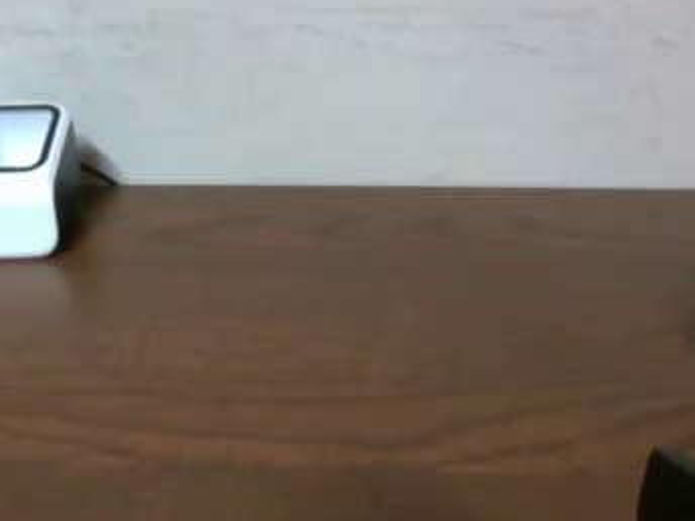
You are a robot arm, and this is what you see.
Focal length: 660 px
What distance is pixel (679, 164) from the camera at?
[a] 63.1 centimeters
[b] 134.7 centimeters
a
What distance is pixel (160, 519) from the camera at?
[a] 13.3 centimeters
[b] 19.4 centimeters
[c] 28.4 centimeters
c
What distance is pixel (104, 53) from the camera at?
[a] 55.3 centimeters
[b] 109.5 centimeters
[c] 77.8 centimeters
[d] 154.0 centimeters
a
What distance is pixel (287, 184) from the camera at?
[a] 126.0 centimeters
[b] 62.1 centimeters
b
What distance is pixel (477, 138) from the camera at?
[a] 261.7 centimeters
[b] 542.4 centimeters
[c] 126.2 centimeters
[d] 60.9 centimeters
d
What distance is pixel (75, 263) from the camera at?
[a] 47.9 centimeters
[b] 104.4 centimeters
a
